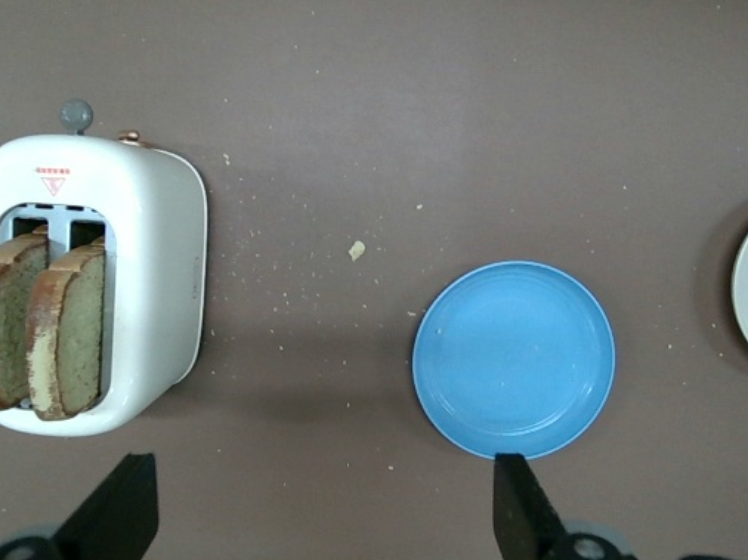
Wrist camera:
Q1. With respect to the gripper, is the blue plate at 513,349 located on the left or on the right?
A1. right

Q2. Find: distance between gripper tips and the slice at 64,322. Answer in mm. Leave out the unit.
A2. 253

Q3. Estimate how much forward motion is left before the fingertips draw even with the blue plate. Answer in mm. Leave out the unit.
A3. 402

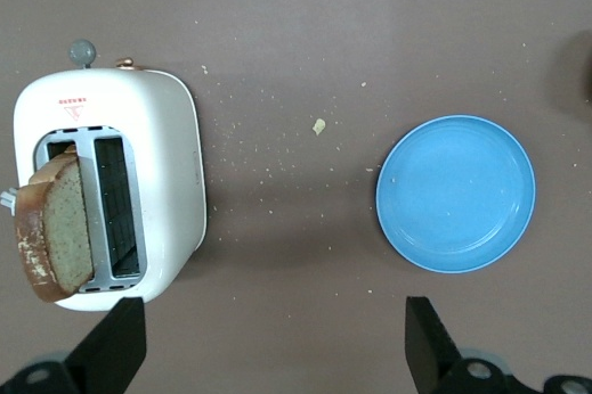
Q4. With respect to the gripper, is the plate at 456,190 located on the left or on the right?
A4. right

Q5. Find: distance between gripper tips and the toaster. Answer in mm. Leave out the unit.
A5. 275

Q6. Estimate how much forward motion is left before the fingertips draw even with the slice at 51,224. Answer in mm. Leave out the unit.
A6. 167

